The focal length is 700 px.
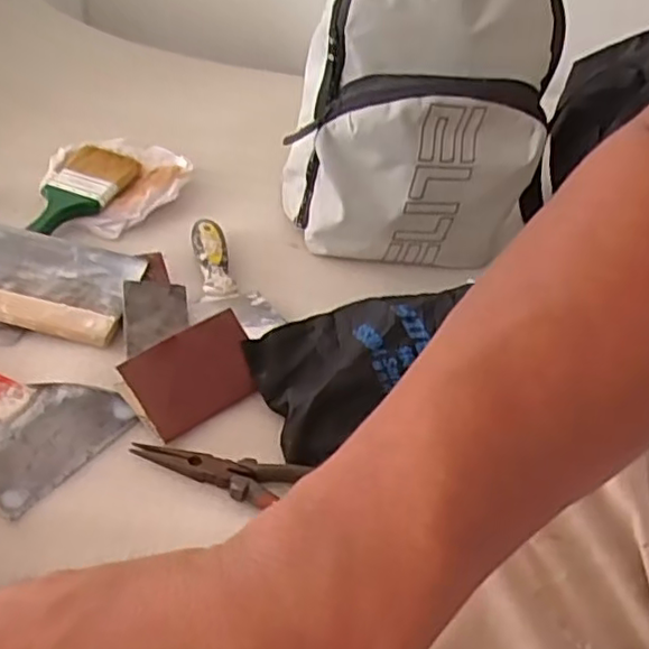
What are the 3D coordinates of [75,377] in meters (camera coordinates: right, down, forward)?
(-0.219, 0.047, 0.606)

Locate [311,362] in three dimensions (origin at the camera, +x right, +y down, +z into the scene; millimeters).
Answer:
(-12, 34, 614)

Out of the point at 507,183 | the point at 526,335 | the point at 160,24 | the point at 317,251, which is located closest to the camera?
the point at 526,335

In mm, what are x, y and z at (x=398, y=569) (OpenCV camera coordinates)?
(18, 61, 172)

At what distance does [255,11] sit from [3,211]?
69.9 centimetres

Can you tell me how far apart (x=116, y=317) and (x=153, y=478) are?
0.176 meters

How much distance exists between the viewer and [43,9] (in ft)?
3.404

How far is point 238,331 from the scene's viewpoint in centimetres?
62.1

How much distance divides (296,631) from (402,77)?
566 mm

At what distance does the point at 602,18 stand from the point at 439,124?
80.9 cm

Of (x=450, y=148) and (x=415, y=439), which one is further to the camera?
(x=450, y=148)

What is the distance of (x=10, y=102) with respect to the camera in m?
0.962

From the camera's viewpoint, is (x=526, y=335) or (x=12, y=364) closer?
(x=526, y=335)

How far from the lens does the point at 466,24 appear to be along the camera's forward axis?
622 mm

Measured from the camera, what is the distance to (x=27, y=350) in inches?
24.37

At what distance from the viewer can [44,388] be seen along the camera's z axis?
57.2cm

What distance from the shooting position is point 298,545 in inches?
6.82

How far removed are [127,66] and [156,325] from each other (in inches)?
22.93

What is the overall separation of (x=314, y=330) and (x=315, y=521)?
46.3cm

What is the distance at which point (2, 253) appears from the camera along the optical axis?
67.4 centimetres

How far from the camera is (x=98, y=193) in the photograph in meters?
0.778

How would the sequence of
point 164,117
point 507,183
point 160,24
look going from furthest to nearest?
1. point 160,24
2. point 164,117
3. point 507,183

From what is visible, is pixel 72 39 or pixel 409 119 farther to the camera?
pixel 72 39
